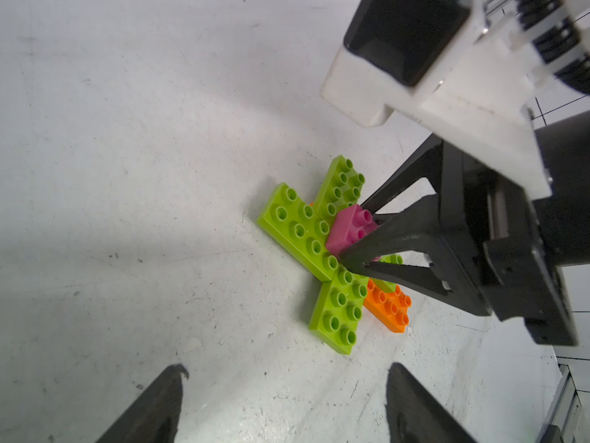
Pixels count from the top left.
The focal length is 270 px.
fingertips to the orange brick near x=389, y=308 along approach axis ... 10 cm.
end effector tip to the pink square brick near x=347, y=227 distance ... 11 cm.
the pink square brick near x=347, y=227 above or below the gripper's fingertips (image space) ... Above.
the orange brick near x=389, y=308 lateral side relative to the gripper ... Right.
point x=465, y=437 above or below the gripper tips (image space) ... Below.
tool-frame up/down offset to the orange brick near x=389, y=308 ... Down by 7 cm.
